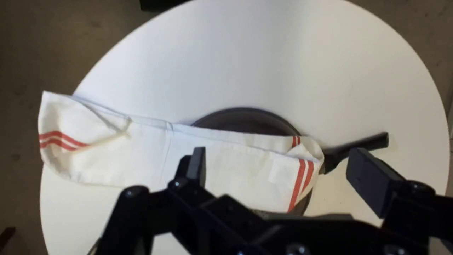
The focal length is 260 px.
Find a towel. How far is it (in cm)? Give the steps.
Location: (241, 166)
Endpoints: (39, 134), (315, 182)
Apparent size = sqrt((315 - 39)^2 + (182 - 134)^2) = 280 px
True size ≈ 51.0 cm
Distance = focal length * true size / apparent size = 260 * 51.0 / 280 = 47.4 cm
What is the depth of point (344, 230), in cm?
9.2
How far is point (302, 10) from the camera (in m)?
0.489
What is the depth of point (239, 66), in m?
0.493
